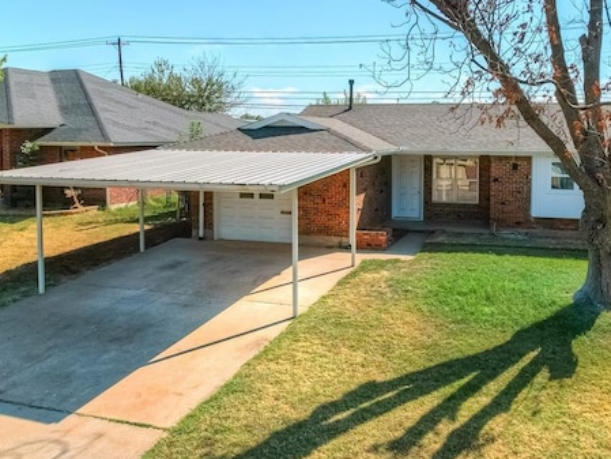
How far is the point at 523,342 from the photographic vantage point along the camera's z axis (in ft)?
25.7

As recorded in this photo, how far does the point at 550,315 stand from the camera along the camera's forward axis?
8756 millimetres

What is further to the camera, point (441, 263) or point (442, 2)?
point (441, 263)

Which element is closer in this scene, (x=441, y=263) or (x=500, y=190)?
(x=441, y=263)

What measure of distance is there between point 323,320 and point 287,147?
21.4ft

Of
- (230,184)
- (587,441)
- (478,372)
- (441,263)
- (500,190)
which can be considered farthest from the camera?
(500,190)

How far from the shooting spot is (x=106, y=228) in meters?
17.5

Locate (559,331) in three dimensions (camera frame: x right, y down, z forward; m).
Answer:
(3.57, 1.43, 8.14)

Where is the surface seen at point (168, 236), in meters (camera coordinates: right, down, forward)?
(-3.76, 0.18, 16.14)

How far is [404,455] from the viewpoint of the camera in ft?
17.5

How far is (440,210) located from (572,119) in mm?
8948

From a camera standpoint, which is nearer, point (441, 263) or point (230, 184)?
point (230, 184)

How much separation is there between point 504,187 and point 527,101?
8013 mm

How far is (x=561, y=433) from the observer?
221 inches

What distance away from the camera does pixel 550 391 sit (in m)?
6.48

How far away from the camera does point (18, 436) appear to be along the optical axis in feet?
19.3

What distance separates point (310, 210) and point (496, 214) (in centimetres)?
529

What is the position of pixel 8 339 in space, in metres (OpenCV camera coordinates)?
(-4.24, 1.57, 8.55)

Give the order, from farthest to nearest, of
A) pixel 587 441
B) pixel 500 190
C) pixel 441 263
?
pixel 500 190, pixel 441 263, pixel 587 441

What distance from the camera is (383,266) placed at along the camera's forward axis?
12.3 metres

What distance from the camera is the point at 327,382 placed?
22.6ft

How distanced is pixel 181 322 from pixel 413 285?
4137mm

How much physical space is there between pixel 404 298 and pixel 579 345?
116 inches
